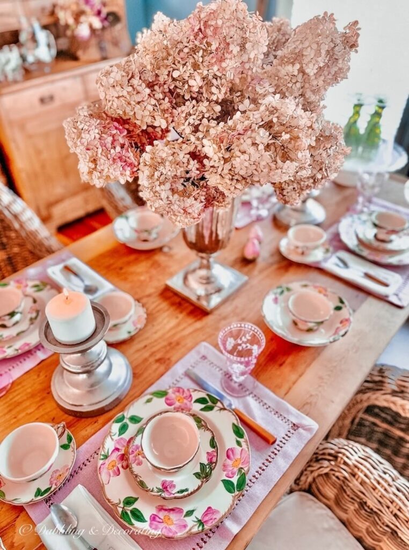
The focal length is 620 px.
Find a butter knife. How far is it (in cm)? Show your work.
Pixel: (230, 406)
Opposite edges: (187, 369), (274, 442)
Apparent size = √((274 - 187)² + (442 - 369)²) = 114 px
Physical size ≈ 21.1 cm
Depth = focal length · physical size / apparent size = 620 · 21.1 / 114 = 114.8 cm
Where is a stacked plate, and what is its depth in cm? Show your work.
Pixel: (184, 485)
Opposite edges: (110, 505), (240, 427)
Apparent size = √((240 - 110)² + (505 - 427)²) = 152 px
Physical size ≈ 25.1 cm
Depth = focal length · physical size / apparent size = 620 · 25.1 / 152 = 102.4 cm
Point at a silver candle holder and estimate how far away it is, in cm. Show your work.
Pixel: (88, 370)
Opposite edges: (91, 302), (95, 415)
Apparent size = √((95 - 91)² + (415 - 302)²) = 113 px
Physical size ≈ 21.1 cm
Depth = focal length · physical size / apparent size = 620 · 21.1 / 113 = 115.8 cm
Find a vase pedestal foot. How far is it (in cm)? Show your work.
Pixel: (214, 290)
Opposite edges: (167, 287), (247, 279)
Apparent size = √((247 - 167)² + (287 - 279)²) = 80 px
Physical size ≈ 18.2 cm
Depth = focal length · physical size / apparent size = 620 · 18.2 / 80 = 141.1 cm
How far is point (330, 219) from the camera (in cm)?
163.8
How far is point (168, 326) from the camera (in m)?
1.312
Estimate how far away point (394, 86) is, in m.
1.543
